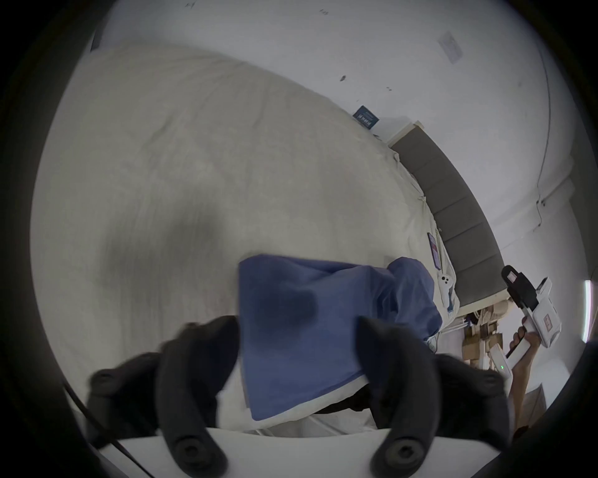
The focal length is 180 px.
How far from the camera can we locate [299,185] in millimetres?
271

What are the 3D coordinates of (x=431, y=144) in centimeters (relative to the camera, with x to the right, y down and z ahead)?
(81.0, -58.0, 77.9)

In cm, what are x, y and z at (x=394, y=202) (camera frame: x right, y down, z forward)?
(31.5, -12.2, 52.3)

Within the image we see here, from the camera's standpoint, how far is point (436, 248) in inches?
25.16

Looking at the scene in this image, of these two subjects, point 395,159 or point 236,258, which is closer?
point 236,258

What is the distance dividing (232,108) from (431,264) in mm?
766

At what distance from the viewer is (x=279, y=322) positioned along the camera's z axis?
147 millimetres

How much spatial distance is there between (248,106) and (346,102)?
0.888m

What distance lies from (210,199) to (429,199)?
102.1 cm

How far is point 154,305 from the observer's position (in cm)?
10.4

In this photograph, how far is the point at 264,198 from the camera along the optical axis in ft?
0.717

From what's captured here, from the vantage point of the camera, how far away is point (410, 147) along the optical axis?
912 mm

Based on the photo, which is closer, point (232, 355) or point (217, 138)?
point (232, 355)

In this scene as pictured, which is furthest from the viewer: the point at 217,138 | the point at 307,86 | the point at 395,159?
the point at 395,159

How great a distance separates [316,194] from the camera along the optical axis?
28.7 cm

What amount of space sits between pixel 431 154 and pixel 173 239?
121.9cm

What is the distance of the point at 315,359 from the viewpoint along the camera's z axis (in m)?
0.151

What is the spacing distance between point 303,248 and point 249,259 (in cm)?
7.8

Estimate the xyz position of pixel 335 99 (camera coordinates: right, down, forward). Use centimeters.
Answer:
(21.7, -84.9, 83.3)

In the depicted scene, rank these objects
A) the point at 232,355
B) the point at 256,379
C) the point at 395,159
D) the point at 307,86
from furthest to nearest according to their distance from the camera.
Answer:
the point at 395,159
the point at 307,86
the point at 256,379
the point at 232,355

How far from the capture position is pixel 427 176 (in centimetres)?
79.8

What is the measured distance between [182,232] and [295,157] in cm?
23.6

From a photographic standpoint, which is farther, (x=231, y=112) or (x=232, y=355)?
(x=231, y=112)
